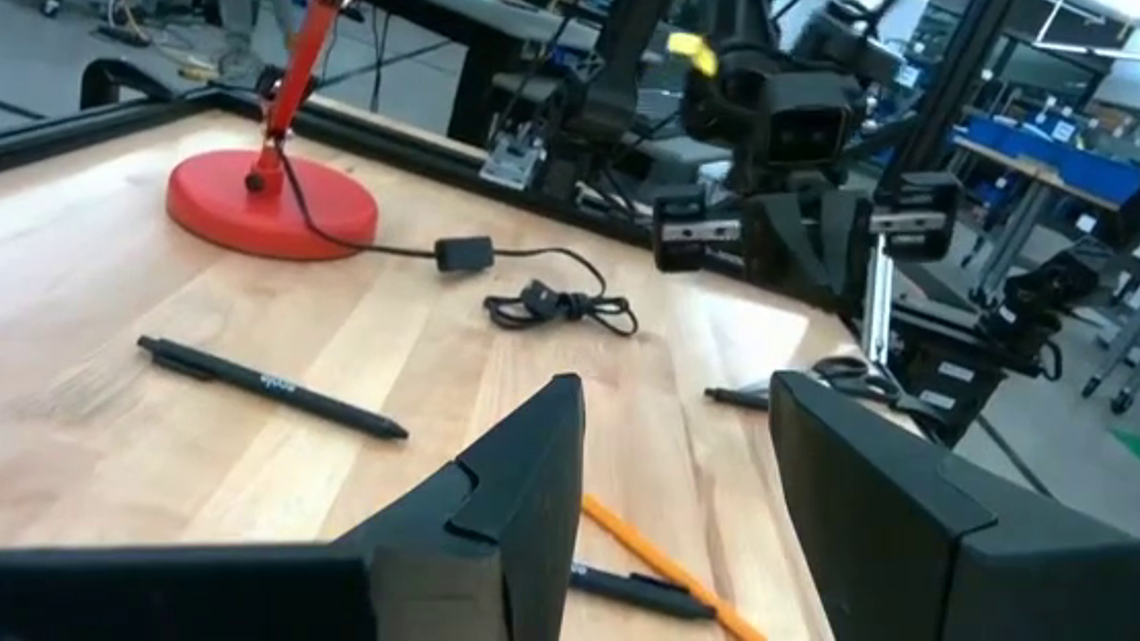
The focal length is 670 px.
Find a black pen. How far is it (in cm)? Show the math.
Position in the image: (177, 356)
Edge pixels: (139, 344), (408, 434)
Size in pixels = √((408 − 139)² + (434 − 344)²) = 284 px
True size ≈ 14.7 cm
Distance from the camera = focal length × true size / size in pixels = 670 × 14.7 / 284 = 34.7 cm
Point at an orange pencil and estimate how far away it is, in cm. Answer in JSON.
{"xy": [652, 551], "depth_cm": 33.7}
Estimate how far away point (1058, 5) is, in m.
5.173
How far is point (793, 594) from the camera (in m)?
0.347
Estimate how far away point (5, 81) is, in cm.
280.8
